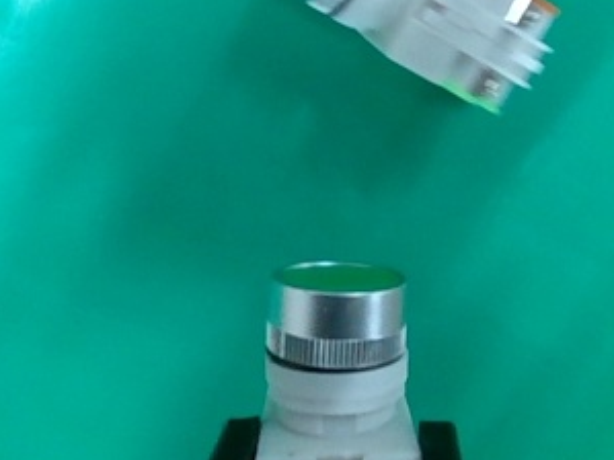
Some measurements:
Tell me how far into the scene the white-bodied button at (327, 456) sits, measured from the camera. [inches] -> Approximately 5.5 inches
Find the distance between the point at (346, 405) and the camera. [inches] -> Approximately 5.6 inches
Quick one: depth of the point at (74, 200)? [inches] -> Approximately 8.4 inches
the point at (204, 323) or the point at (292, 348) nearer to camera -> The point at (292, 348)
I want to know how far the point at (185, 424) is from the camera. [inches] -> Approximately 9.7 inches
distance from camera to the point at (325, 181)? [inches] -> Approximately 8.7 inches
